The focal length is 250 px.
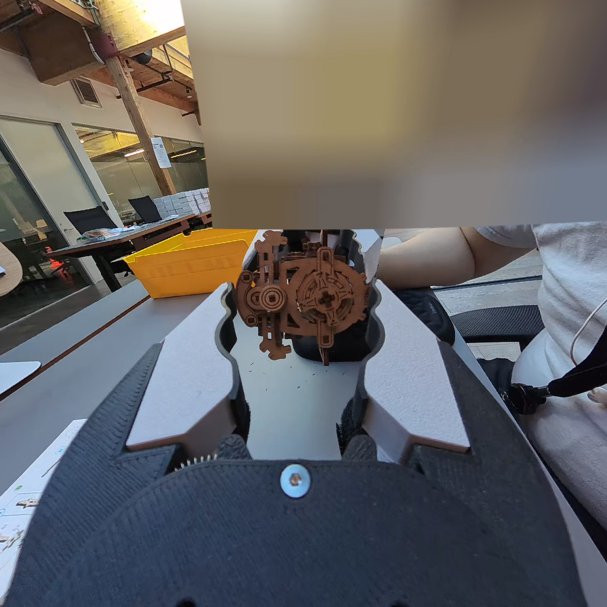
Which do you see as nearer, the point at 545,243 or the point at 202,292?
the point at 545,243

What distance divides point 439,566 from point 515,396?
318mm

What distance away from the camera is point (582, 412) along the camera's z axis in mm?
213

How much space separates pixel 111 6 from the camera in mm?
3307

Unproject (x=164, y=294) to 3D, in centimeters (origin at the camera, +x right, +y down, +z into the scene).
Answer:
(-30.6, -2.0, 56.1)

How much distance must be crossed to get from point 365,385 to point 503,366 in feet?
1.454

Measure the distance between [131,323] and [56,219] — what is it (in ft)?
16.366

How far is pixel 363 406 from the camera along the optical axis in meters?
0.072

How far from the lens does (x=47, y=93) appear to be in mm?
3917

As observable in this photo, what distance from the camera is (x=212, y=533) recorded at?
4.4cm

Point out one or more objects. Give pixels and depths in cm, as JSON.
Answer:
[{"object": "grey table", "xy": [98, 377], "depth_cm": 34.0}, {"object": "yellow bin", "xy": [190, 262], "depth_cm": 50.0}, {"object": "person", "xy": [565, 328], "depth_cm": 23.3}]

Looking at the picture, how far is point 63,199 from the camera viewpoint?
403.7cm

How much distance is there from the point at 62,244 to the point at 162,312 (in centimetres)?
501.2

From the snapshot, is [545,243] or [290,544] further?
[545,243]

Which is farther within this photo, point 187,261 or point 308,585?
point 187,261

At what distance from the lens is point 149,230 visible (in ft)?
7.178

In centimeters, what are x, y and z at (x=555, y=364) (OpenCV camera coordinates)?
(24.2, 5.8, 24.4)

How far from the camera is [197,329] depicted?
0.096 metres
